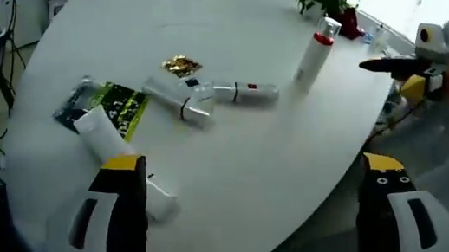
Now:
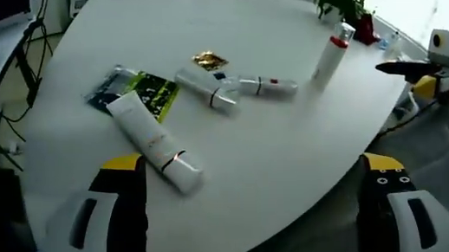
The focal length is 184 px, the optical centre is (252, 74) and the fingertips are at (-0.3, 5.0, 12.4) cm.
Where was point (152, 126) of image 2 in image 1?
[117, 146]
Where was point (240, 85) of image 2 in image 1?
[214, 92]
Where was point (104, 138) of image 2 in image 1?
[73, 160]
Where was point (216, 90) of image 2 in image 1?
[186, 101]
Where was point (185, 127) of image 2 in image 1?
[155, 145]
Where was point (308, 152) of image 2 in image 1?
[293, 165]
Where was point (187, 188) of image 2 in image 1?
[161, 215]
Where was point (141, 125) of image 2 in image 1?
[107, 144]
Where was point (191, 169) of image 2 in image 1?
[164, 193]
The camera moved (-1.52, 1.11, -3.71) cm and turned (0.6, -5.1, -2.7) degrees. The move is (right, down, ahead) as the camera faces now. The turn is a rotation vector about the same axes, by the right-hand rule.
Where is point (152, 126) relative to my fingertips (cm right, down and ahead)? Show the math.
Match in image 1: (117, 146)
Lens distortion: too large to triangulate
Depth ≈ 21.3 cm
Right of the camera ≈ -13.5 cm
Down from the camera ≈ 7.0 cm
Offset = (right, down, depth) - fingertips = (-13.5, 7.0, 21.3) - (-0.3, 5.0, 12.4) = (-13.2, 2.0, 8.9) cm
Is that point where the fingertips would close? no
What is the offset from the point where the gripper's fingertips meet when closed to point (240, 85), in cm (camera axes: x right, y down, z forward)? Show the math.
Match in image 1: (214, 92)
Lens distortion: small
Without the rotation = (214, 92) rotated by (-0.6, 5.1, 2.7) degrees = (230, 92)
Shift in x = 230 - 240 = -10 px
Pixels from centre = 230 - 252 = -22 px
Depth = (focal length · move right - pixels from centre · move ahead) / shift = (184 · (-1.52) - (-22) · (-3.71)) / (-10) = (-279.68 - 81.62) / (-10) = -361.3 / (-10) = 36.1 cm
Right of the camera = (x - centre x) · depth / focal length = (240 - 252) · 36.1 / 184 = -2.4 cm
Down from the camera = (y - centre y) · depth / focal length = (85 - 74) · 36.1 / 184 = 2.2 cm
Offset = (right, down, depth) - fingertips = (-2.4, 2.2, 36.1) - (-0.3, 5.0, 12.4) = (-2.1, -2.8, 23.7) cm
Is that point where the fingertips would close? no
